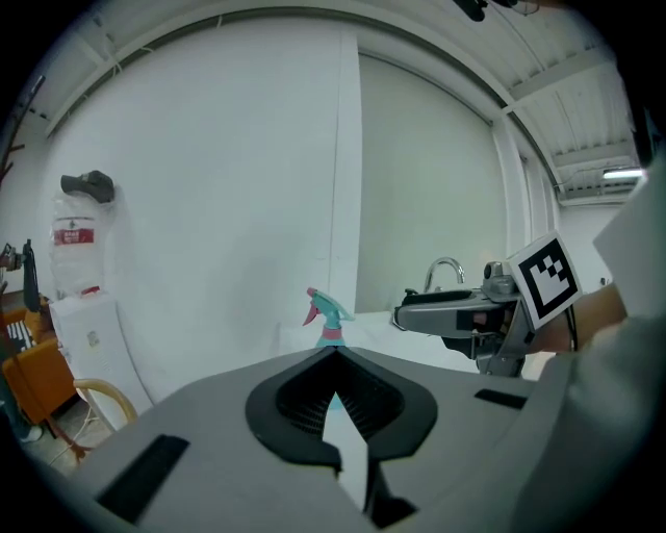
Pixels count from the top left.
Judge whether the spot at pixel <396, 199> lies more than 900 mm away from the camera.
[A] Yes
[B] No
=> [B]
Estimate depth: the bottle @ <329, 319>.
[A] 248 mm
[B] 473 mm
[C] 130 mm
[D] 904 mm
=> [A]
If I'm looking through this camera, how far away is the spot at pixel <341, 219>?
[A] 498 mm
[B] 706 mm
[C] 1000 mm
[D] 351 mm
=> [A]
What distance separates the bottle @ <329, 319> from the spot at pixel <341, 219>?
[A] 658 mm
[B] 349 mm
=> [B]
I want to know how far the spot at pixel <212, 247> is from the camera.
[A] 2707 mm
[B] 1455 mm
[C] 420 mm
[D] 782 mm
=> [C]
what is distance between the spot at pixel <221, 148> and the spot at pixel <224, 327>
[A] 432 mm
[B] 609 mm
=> [B]
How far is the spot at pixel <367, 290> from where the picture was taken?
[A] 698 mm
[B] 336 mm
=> [A]
